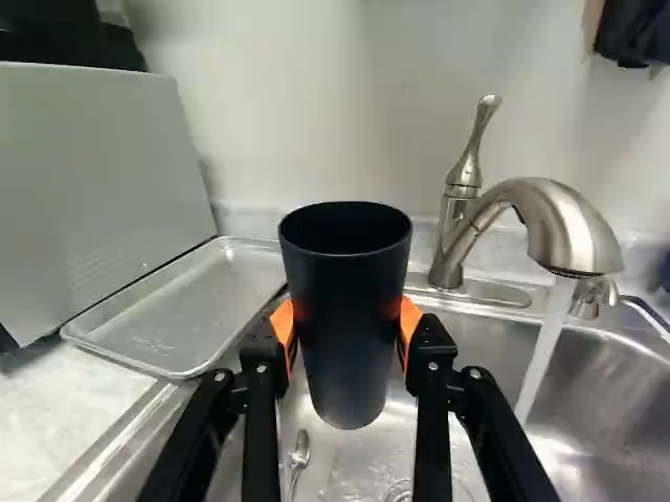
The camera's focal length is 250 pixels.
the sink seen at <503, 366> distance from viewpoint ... 37 centimetres
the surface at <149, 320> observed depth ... 36 centimetres
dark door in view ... No
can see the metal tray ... Yes
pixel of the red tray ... Not in frame
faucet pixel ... <555, 225>
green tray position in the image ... Green tray not found
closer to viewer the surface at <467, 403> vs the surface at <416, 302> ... The surface at <467, 403>
